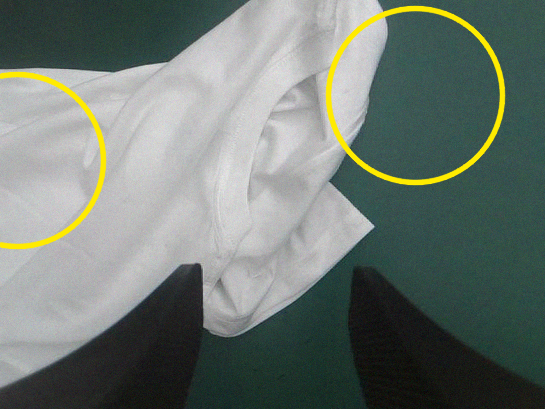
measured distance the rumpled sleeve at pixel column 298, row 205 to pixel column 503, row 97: 16.2 cm
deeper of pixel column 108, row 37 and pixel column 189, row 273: pixel column 108, row 37
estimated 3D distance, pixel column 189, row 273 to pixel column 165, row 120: 21.8 cm
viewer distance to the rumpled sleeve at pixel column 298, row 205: 29.6 cm
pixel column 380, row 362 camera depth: 9.4 cm
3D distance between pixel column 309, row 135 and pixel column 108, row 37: 17.4 cm
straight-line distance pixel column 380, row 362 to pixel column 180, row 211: 23.9 cm
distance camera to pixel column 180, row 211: 31.4 cm
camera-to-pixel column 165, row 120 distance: 30.7 cm
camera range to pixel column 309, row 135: 29.9 cm
